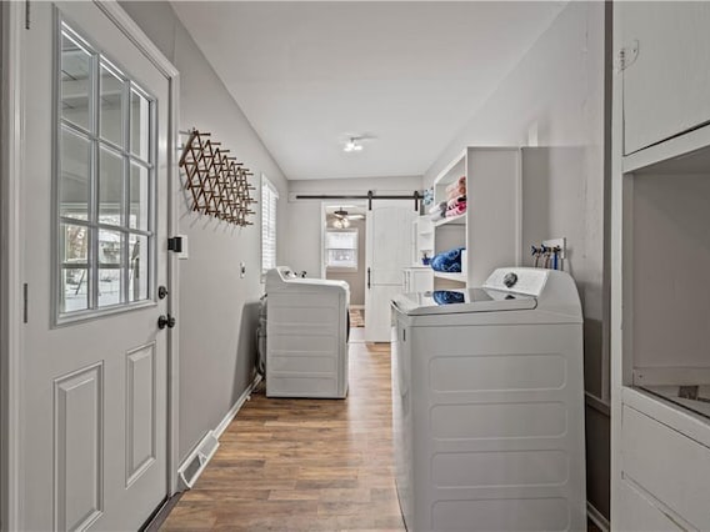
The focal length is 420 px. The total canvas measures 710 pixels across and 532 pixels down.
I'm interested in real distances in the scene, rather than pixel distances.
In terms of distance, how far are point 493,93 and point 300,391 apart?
278 cm

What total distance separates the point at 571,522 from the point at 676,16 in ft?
5.73

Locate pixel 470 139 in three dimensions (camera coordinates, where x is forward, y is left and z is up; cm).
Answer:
(350, -97, 106)

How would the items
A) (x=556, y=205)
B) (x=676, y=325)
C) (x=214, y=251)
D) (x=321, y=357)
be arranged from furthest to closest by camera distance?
(x=321, y=357) > (x=214, y=251) > (x=556, y=205) > (x=676, y=325)

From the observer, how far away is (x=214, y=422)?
270 centimetres

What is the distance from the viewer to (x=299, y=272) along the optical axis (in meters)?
6.10

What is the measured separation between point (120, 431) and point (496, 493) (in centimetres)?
148

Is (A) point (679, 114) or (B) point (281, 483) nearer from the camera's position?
(A) point (679, 114)

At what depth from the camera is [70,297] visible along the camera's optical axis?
1344 millimetres

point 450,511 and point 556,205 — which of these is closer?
point 450,511

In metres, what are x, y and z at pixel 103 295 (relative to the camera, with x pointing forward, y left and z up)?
(1.51, 0.91, -0.11)

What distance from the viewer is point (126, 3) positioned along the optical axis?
63.6 inches

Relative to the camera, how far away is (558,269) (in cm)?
205

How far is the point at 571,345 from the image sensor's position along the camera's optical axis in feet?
5.43

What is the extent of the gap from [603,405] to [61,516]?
198cm

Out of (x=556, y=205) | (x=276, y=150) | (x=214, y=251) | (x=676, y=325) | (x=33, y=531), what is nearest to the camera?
(x=676, y=325)

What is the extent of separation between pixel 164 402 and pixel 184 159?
1227 mm

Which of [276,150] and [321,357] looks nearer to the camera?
[321,357]

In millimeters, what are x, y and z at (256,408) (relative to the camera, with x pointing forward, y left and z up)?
(3312, 776, -1133)

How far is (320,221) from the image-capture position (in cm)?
610

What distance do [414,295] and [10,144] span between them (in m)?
1.66

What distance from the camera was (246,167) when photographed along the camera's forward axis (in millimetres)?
3643

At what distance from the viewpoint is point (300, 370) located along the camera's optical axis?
355cm
